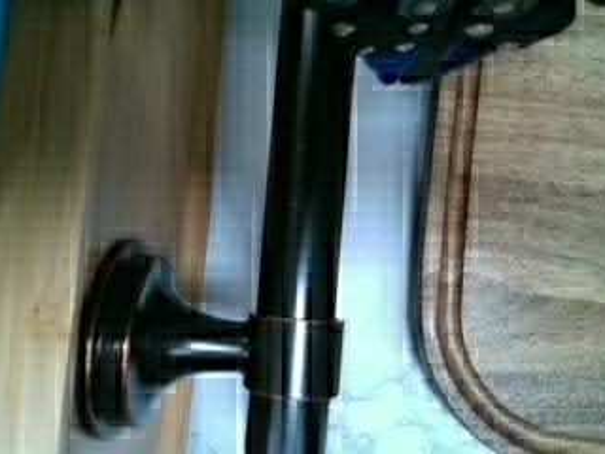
how far away is the point at 380,112 from the camera in this shot Answer: 9.1 in.
Please tell me the depth of the point at 547,286 as seen from the camera. Answer: 8.6 in.
Estimate the distance between the camera and the point at 462,394. Answer: 8.3 in.
Distance of the point at 503,405 from the lens? Answer: 8.3 in.
At what distance from the camera does the point at 528,303 appear? Answer: 8.6 in.
I want to know how far the point at 532,171 is from the camera. Answer: 8.8 in.
What's the distance between the point at 503,405 and the point at 528,303? Answer: 1.5 in.
